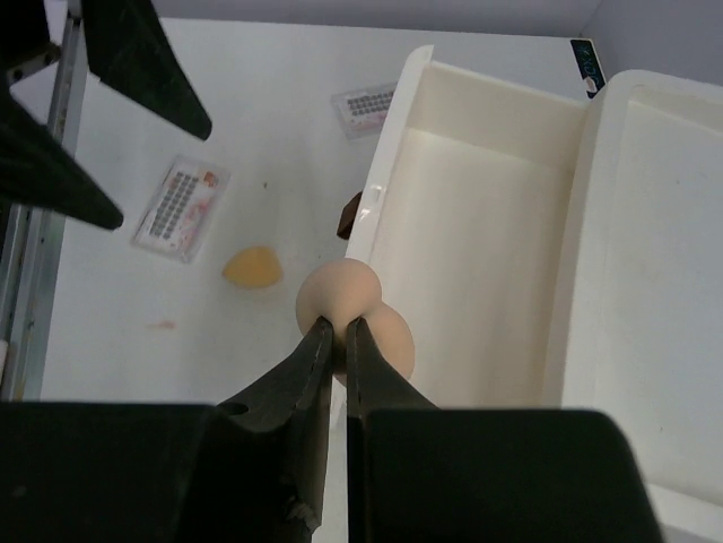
Can the hand, opened 0.91 in, get around the small tan egg-shaped sponge at (254, 268)? No.
Please report the distance between the lens and the small tan egg-shaped sponge at (254, 268). Measure in inches. Digits only. 18.3
